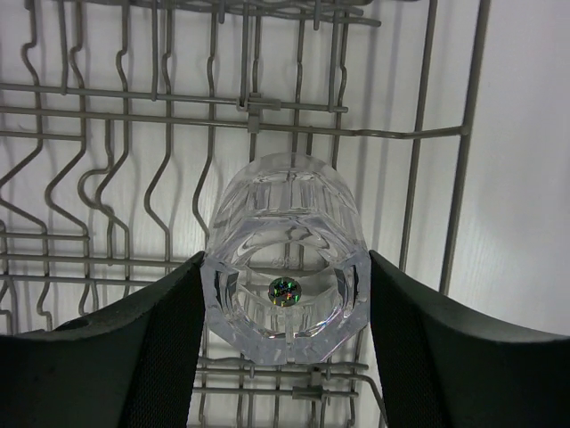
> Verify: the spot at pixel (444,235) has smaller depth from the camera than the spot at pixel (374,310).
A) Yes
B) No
B
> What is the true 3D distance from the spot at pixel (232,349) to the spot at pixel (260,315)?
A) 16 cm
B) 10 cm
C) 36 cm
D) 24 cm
A
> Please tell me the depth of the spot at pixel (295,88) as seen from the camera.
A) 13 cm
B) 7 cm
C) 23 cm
C
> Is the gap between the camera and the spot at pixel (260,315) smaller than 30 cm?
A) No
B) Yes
B
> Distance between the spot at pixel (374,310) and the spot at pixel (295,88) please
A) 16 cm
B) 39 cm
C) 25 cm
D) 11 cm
A
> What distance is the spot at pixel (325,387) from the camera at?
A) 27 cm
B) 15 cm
A
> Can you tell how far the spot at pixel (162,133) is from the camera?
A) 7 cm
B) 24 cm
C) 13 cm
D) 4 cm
B
